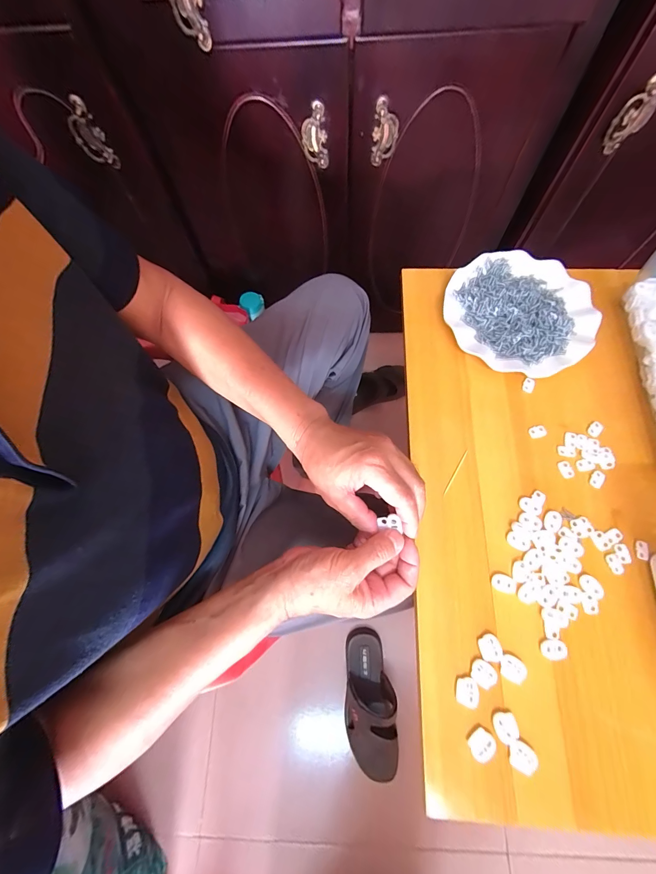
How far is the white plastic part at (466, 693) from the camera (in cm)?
29.6
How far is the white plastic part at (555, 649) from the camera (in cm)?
30.5
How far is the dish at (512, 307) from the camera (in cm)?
42.3
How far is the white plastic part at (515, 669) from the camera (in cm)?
30.1
